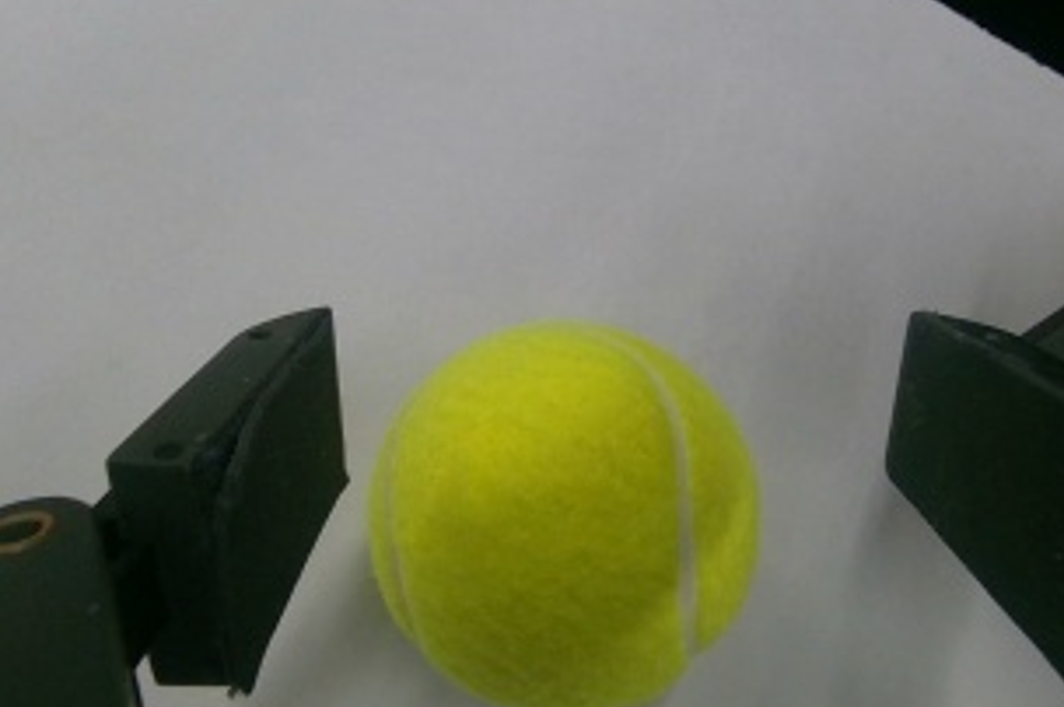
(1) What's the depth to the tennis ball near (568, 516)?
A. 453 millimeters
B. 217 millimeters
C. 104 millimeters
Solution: C. 104 millimeters
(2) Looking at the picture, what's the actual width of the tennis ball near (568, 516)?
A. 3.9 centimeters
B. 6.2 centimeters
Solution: B. 6.2 centimeters
